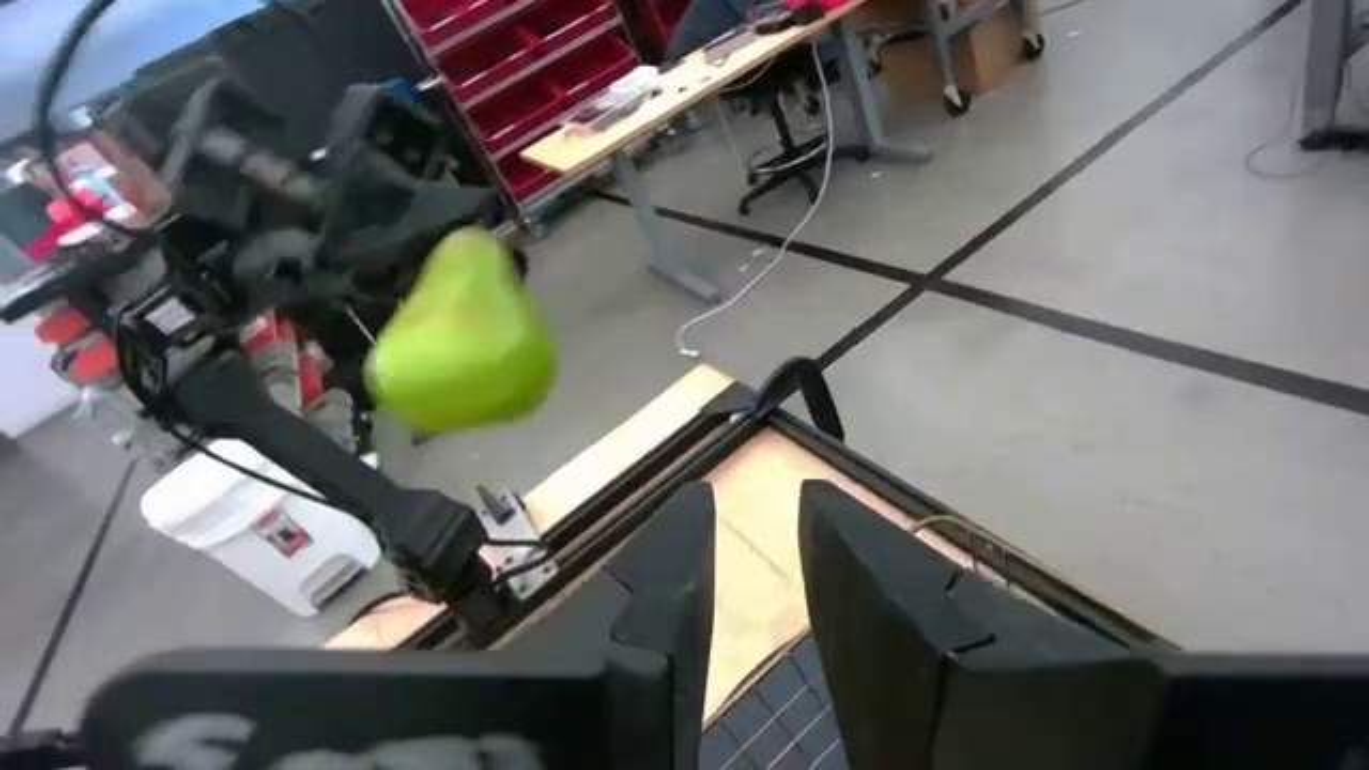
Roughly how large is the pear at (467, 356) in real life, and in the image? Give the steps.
Actual span ≈ 8.0 cm
Edge pixels: (421, 430), (518, 277)
Span in the image = √((518 − 421)² + (430 − 277)²) = 181 px
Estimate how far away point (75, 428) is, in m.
5.209
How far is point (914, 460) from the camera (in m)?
1.772
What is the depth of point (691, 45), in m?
3.051
